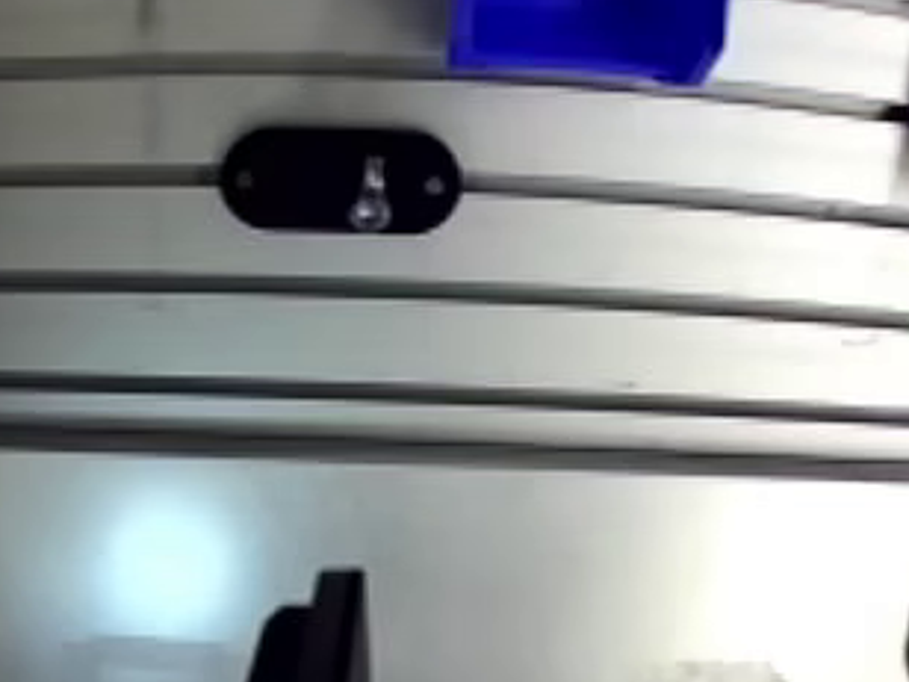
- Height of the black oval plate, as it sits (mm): 19
